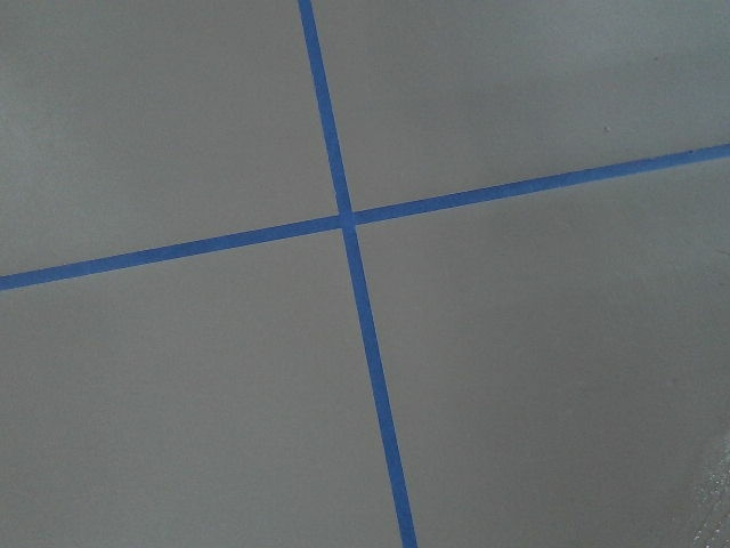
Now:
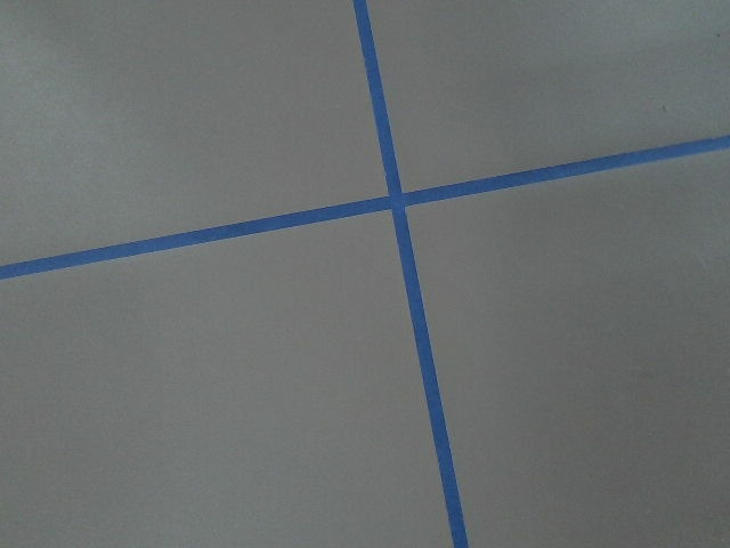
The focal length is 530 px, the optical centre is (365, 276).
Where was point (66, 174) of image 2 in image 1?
[6, 192]
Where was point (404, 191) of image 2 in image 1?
[354, 210]
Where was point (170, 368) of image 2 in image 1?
[117, 391]
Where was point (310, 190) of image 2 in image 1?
[260, 208]
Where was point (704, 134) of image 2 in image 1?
[643, 153]
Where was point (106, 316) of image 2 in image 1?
[50, 340]
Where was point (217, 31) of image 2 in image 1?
[163, 46]
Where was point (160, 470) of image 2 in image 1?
[108, 497]
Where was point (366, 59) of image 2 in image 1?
[316, 78]
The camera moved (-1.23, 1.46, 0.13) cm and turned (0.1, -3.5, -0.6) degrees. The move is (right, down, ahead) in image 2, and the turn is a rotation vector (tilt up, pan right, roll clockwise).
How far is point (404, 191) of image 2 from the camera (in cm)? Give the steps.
In image 1: (354, 210)
Lens distortion: small
Without the rotation = (354, 210) rotated by (-0.1, 3.5, 0.6) degrees = (387, 211)
Disparity in y = 211 − 191 = 20 px
Pixels from centre = 211 − 276 = -65 px
Depth = (focal length × move down − pixels from centre × move ahead) ÷ disparity = (530 × 1.46 − (-65) × 0.13) ÷ 20 = (773.8 − (-8.45)) ÷ 20 = 782.25 ÷ 20 = 39.1 cm
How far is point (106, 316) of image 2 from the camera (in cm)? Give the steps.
In image 1: (50, 340)
Lens distortion: small
Without the rotation = (50, 340) rotated by (-0.1, 3.5, 0.6) degrees = (92, 336)
Disparity in y = 336 − 316 = 20 px
Pixels from centre = 336 − 276 = 60 px
Depth = (focal length × move down − pixels from centre × move ahead) ÷ disparity = (530 × 1.46 − 60 × 0.13) ÷ 20 = (773.8 − 7.8) ÷ 20 = 766 ÷ 20 = 38.3 cm
